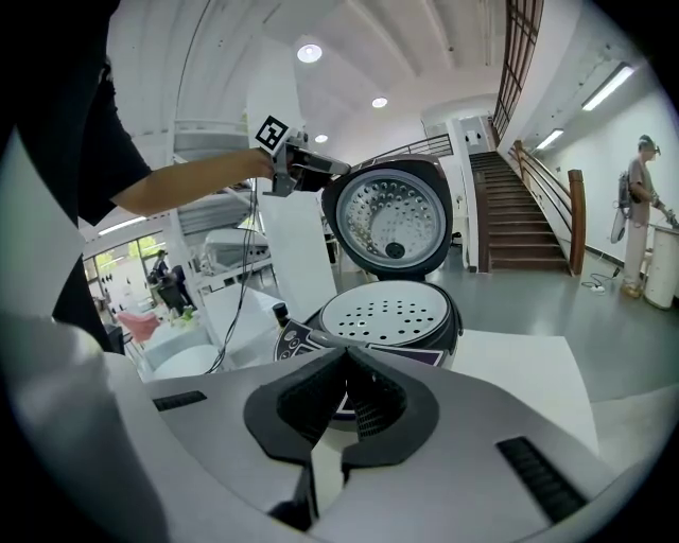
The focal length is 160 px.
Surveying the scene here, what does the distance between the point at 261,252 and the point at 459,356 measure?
1091 mm

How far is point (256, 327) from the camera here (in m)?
0.945

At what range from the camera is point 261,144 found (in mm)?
226

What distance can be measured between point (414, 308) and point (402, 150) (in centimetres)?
714.2

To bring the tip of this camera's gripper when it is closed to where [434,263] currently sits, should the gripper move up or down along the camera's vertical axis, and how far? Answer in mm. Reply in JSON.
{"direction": "up", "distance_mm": 68}

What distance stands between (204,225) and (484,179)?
9.745 ft

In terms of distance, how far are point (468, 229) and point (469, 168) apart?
2.722 ft

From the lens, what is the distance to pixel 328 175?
0.313 meters

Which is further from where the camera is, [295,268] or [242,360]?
[242,360]

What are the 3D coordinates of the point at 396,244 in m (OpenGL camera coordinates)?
(0.120, 0.063, -0.383)

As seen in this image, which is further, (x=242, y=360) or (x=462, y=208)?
(x=462, y=208)

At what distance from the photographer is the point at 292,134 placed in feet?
0.758

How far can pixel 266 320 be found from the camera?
1.016 meters

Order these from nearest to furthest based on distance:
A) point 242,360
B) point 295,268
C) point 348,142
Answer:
point 295,268 → point 242,360 → point 348,142

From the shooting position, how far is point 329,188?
331 millimetres

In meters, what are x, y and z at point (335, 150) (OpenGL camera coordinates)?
(-0.565, 5.683, -6.524)

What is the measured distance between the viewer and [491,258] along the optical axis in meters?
1.754

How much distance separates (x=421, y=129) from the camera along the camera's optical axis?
4.589 meters

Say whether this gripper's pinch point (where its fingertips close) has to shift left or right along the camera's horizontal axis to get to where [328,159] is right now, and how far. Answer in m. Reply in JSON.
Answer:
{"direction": "left", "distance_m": 0.028}

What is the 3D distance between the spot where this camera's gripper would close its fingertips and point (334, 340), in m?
0.070

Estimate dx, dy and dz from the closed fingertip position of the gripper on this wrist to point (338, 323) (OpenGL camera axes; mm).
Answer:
(-11, -60, -219)

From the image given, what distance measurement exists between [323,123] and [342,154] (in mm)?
1663

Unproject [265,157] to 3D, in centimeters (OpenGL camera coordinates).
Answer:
(-15.8, 21.8, -25.2)

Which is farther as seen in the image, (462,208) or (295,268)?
(462,208)

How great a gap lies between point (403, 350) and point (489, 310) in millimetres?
1594

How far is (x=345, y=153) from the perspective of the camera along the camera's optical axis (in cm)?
640.7

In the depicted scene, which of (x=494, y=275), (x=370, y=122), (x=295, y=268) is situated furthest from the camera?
(x=370, y=122)
